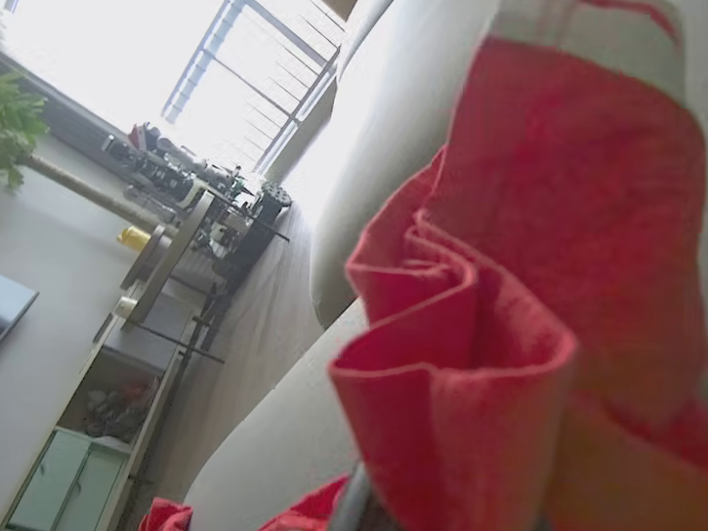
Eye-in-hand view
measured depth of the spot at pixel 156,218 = 10 feet
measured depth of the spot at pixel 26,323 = 9 feet
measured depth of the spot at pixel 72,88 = 11 feet
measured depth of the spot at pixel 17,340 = 8 feet
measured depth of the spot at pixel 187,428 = 7 feet
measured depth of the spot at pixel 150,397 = 8 feet
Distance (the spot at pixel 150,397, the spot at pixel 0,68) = 8 feet
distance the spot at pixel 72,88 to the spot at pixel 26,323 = 5 feet
